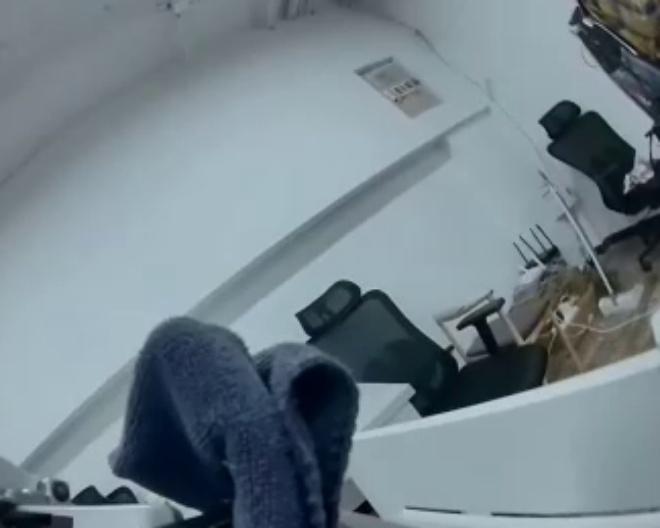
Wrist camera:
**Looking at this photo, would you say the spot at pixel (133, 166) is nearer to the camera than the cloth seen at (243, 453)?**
no

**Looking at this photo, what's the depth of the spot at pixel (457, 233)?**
About 2.04 meters.

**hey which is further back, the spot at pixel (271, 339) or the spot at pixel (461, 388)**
The spot at pixel (271, 339), I'd say.

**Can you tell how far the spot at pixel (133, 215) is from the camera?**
I'd estimate 1.54 meters.

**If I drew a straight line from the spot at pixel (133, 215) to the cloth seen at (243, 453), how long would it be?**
They're about 1.84 meters apart.

